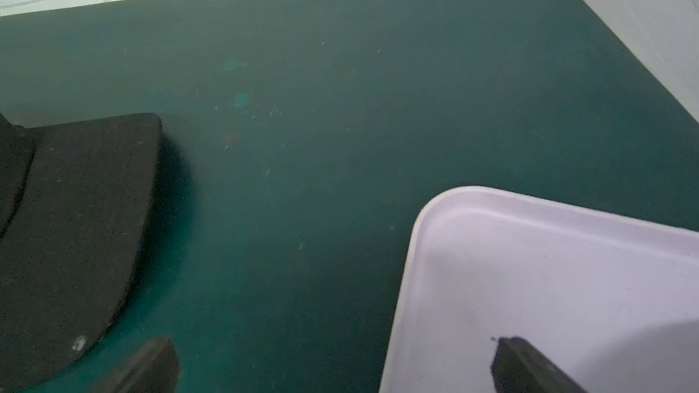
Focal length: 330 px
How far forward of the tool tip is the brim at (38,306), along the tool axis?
2.2 inches
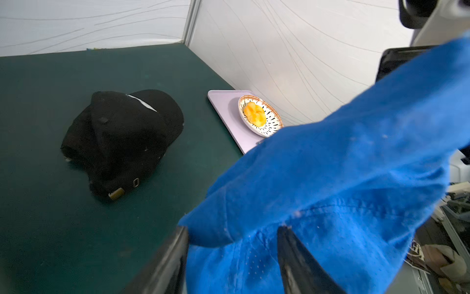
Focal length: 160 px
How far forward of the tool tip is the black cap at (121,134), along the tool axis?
8.0 inches
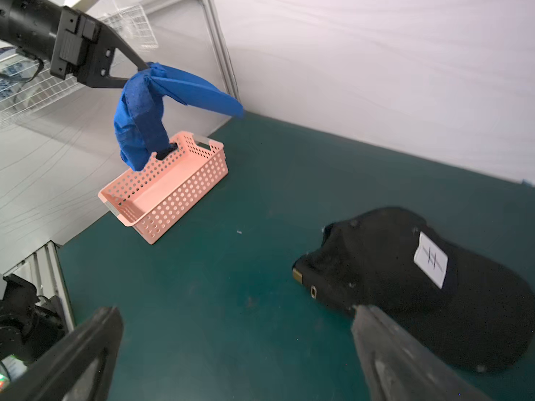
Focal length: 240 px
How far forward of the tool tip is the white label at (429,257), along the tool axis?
7.5 inches
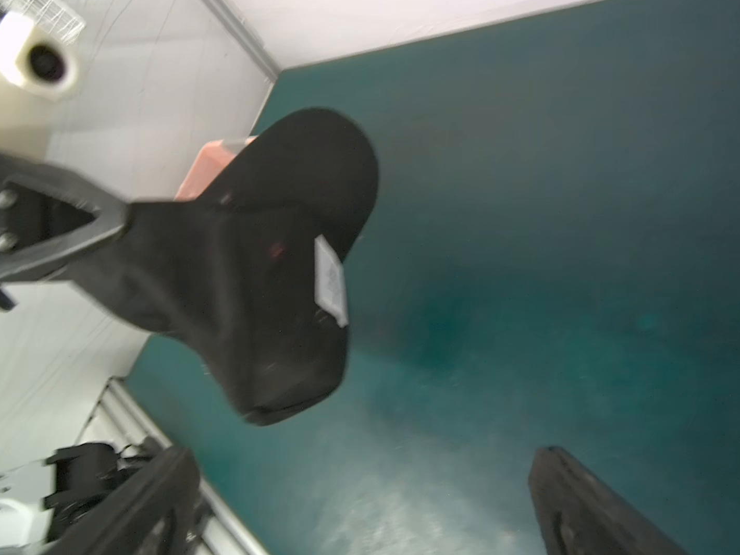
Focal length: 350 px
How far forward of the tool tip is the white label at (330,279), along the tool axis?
6.1 inches
